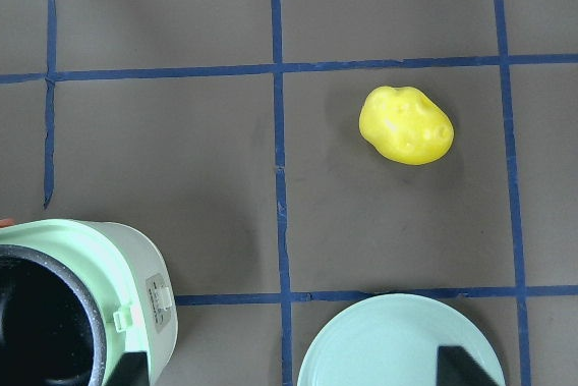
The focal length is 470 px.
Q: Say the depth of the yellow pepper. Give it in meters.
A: 0.446 meters
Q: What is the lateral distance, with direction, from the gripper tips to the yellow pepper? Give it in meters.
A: Right 0.134 meters
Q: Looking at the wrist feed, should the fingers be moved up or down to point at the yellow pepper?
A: Up
